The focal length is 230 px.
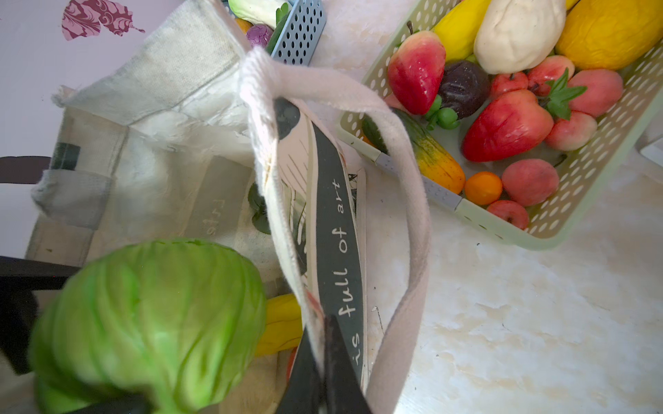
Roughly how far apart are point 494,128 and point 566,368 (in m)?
0.208

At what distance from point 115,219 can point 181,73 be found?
128 mm

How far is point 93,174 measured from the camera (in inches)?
6.53

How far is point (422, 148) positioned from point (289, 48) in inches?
9.65

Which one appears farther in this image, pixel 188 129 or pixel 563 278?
pixel 563 278

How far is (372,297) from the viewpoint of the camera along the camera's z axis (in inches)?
10.77

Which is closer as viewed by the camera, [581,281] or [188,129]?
[188,129]

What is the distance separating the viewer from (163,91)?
5.68 inches

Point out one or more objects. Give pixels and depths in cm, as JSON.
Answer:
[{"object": "banana", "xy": [280, 323], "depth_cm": 24.3}]

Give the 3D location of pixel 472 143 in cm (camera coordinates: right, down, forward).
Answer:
(16.1, -5.4, 25.0)

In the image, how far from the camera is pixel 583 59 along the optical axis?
0.716 ft

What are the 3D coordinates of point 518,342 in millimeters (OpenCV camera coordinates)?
(182, 127, 216)

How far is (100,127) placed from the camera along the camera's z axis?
161mm

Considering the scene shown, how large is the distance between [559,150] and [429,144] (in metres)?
0.124

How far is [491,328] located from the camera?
22.6 centimetres

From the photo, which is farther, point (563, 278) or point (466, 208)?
point (563, 278)

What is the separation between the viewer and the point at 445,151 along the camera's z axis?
0.252m

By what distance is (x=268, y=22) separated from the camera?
413 mm
